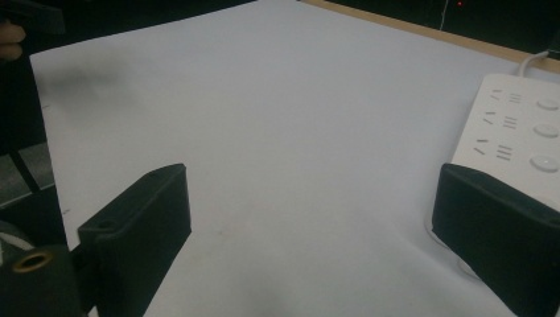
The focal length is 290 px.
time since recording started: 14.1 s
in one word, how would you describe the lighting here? dim
Work out whether the surface at (515, 275) or the surface at (410, 56) is the more distant one. The surface at (410, 56).
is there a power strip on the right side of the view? yes
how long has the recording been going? 14.1 s
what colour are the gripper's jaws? black or dark grey
